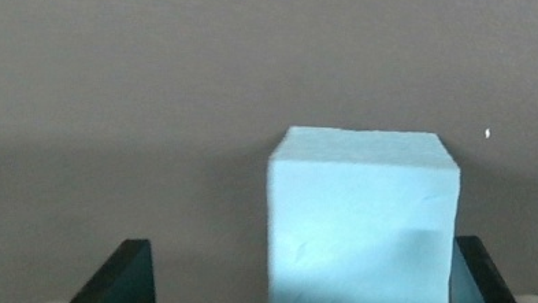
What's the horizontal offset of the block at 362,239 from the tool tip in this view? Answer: 1.8 centimetres right
